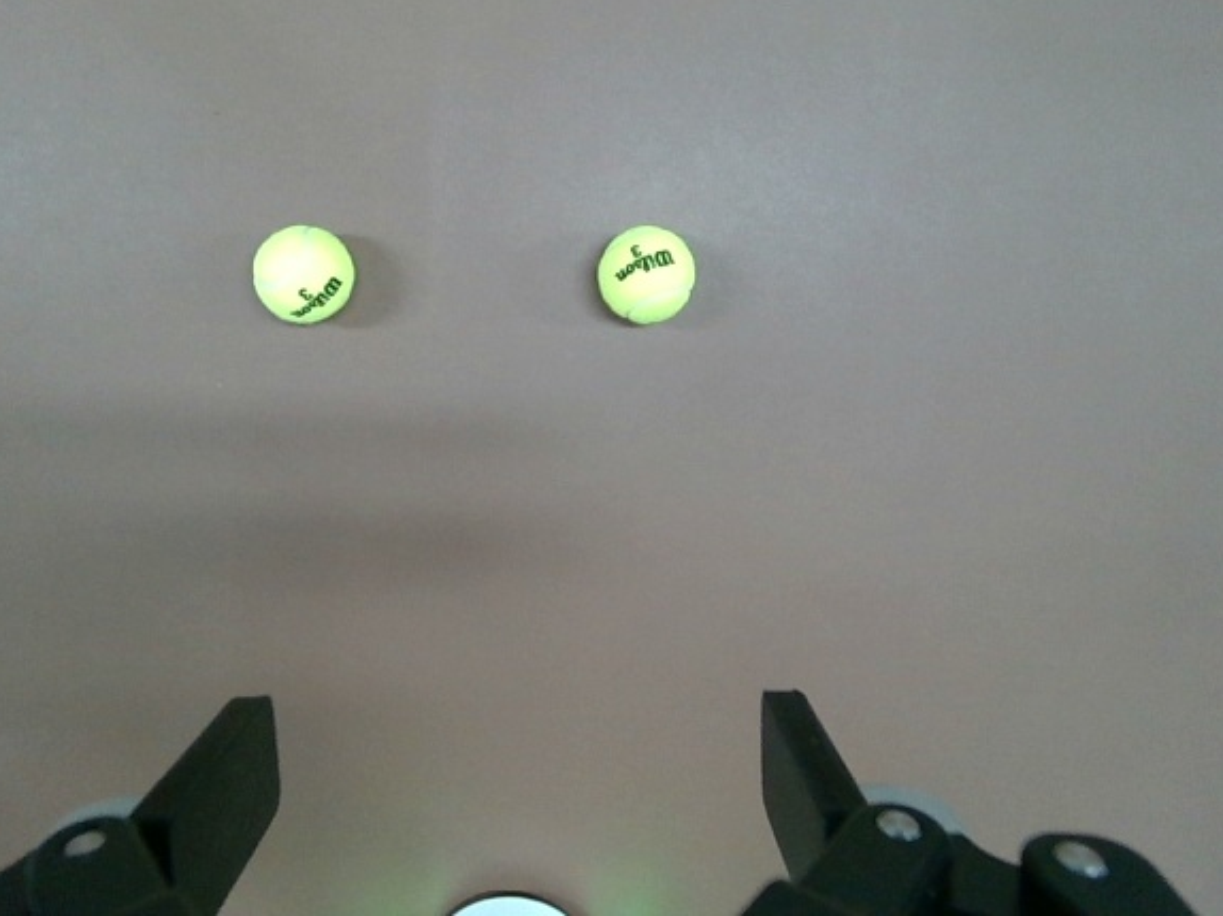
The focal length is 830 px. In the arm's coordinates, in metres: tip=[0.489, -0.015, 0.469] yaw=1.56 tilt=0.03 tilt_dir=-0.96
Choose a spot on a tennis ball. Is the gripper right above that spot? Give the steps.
Tennis ball: at (301, 267)
Going straight down, the gripper lands at: (567, 405)
Gap right in the image ≈ -0.174 m
Gap up in the image ≈ 0.105 m
Image right, in the arm's axes = (cos(yaw), sin(yaw)) = (cos(1.56), sin(1.56)) = (0.011, 1.000)
Image up, in the arm's axes = (-sin(yaw), cos(yaw)) = (-1.000, 0.011)
Move = gap right × image right + gap up × image up = -0.174 × (0.011, 1.000) + 0.105 × (-1.000, 0.011) = (-0.107, -0.173) m
Goal = tip + move = (0.489, -0.015) + (-0.107, -0.173) = (0.382, -0.188) m
Length of the move = √((-0.107)² + (-0.173)²) = 0.203 m
Lined up (within 0.02 m)? 0.203 ≥ 0.02, so no
